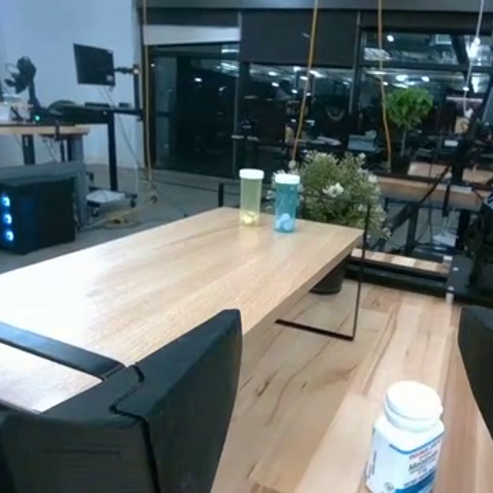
Would the white bottle @ (410, 429) be left of centre in a horizontally flipped copy of this image?
Answer: Yes
To push the white bottle @ (410, 429) off the nearer of the photo's left and right edges, which side of it do I poke, left or right?
Answer: Left
Sorting the small bottle @ (285, 180) and the white bottle @ (410, 429) by pixel row counted from the top, largest first, which ends up first in the list: the white bottle @ (410, 429) or the small bottle @ (285, 180)?
Answer: The white bottle
After applying np.flipud to the image, which would appear higher, the white bottle @ (410, 429) or the small bottle @ (285, 180)?
Answer: The white bottle
